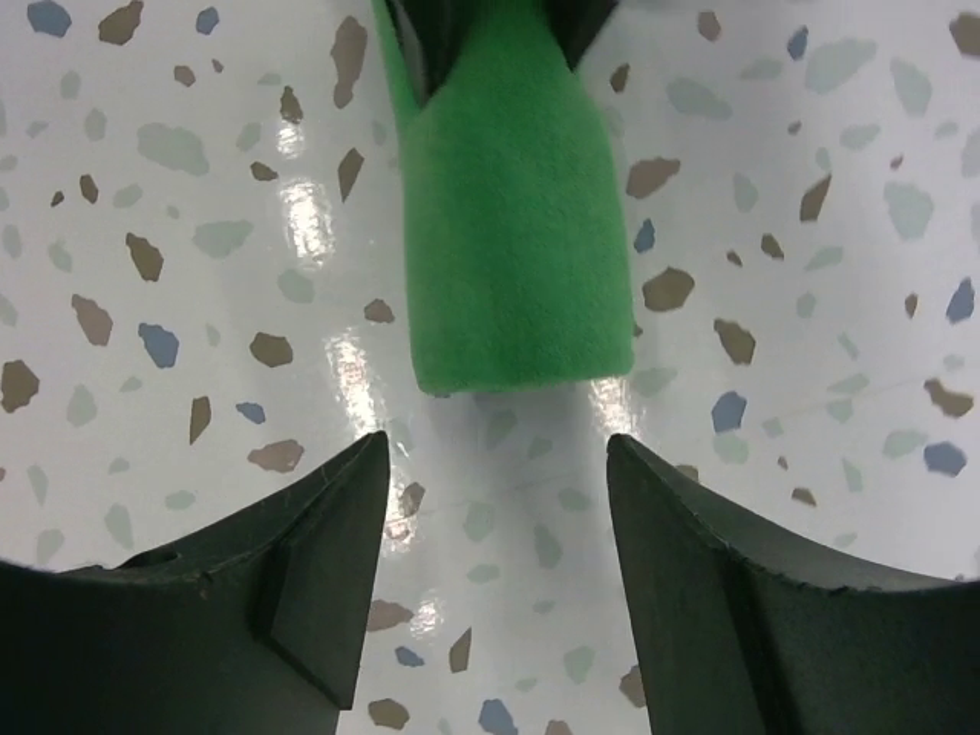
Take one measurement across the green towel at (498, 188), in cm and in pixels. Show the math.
Physical size ~ 6.0 cm
Edges: (404, 199), (616, 176)
Size in pixels = sqrt((616 - 404)**2 + (199 - 176)**2) = 213 px
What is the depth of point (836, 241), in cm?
21.3
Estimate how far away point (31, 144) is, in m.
0.215
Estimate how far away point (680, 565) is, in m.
0.090
